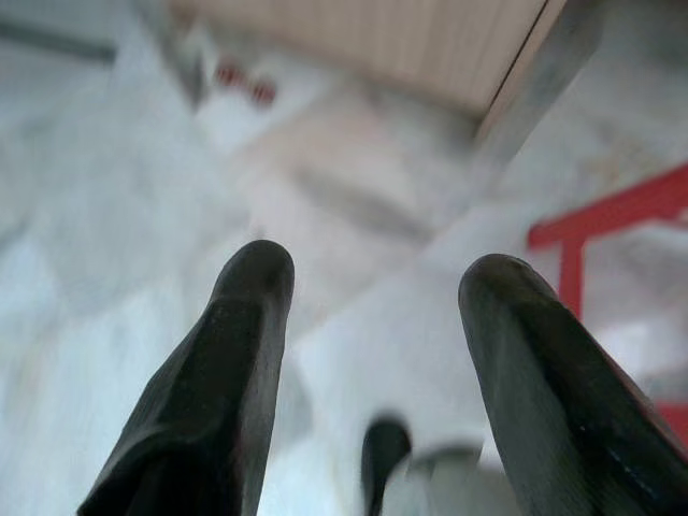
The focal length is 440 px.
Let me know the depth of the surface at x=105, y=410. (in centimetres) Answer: 64.8 cm.
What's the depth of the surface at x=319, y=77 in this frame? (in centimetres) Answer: 79.8 cm.
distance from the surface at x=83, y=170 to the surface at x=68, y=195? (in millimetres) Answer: 53 mm.
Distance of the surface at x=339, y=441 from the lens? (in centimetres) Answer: 62.6 cm.
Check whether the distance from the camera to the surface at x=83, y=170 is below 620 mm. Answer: No.
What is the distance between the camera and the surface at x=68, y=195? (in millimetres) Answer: 784 mm.
